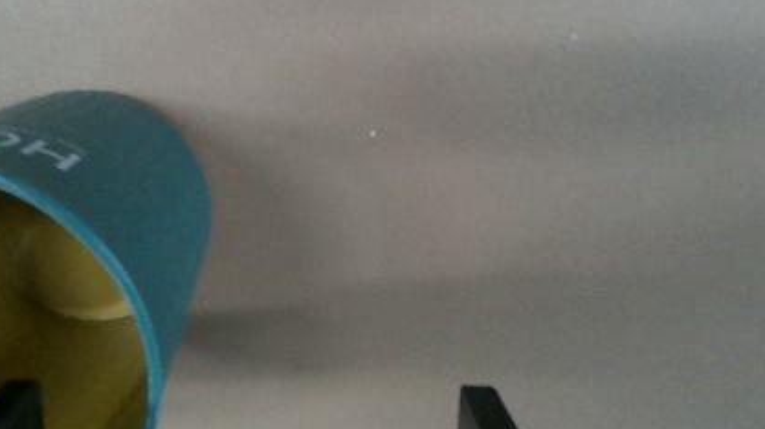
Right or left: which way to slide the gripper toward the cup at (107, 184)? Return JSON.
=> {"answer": "left"}
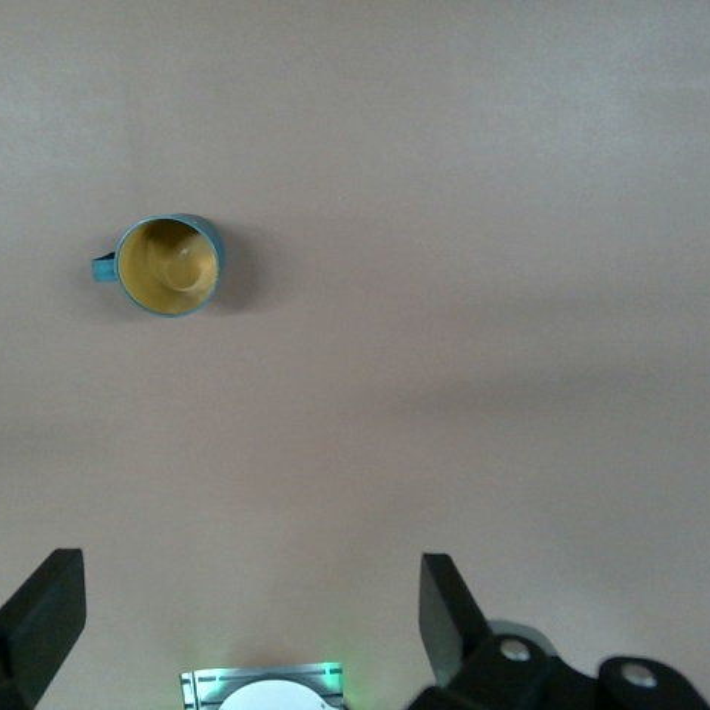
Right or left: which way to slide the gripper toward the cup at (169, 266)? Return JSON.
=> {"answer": "left"}
